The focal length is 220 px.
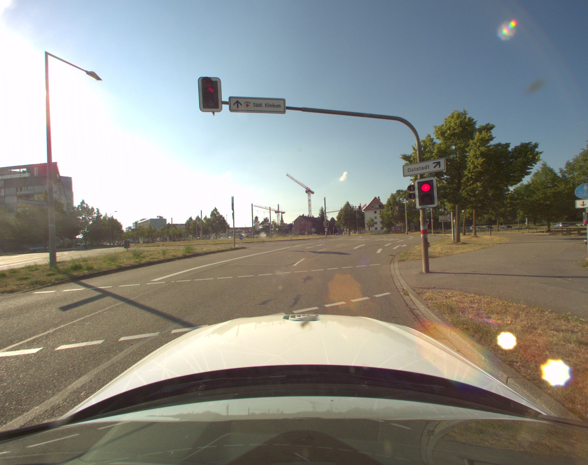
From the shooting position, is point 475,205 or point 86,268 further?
point 475,205

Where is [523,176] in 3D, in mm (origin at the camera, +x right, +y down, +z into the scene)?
(12998, -3113, 12715)

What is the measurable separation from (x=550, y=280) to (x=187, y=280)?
33.6 feet

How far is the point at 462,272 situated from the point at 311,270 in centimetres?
502

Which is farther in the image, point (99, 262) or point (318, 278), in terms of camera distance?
point (99, 262)

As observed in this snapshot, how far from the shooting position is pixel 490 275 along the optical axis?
6396 millimetres

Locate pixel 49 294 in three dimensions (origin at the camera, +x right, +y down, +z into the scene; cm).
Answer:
(-671, 168, 592)

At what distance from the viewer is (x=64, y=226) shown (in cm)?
4870

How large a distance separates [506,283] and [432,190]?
38.3ft

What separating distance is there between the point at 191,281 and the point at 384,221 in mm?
75600

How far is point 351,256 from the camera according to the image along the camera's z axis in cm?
1300

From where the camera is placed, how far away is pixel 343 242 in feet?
84.3

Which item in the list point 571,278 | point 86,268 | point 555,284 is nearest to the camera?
point 555,284

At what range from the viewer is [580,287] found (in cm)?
476

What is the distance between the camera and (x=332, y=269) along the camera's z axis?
28.7 ft

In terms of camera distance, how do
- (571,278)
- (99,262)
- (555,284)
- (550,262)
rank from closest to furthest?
(555,284) < (571,278) < (550,262) < (99,262)

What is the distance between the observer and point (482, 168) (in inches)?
524

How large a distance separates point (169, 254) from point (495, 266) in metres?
17.5

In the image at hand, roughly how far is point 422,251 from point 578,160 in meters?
18.9

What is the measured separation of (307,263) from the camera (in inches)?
415

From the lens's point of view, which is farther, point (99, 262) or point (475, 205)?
point (475, 205)

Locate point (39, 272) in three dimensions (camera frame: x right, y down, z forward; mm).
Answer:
(-10570, 1666, 8984)

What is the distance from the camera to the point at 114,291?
6.10 metres
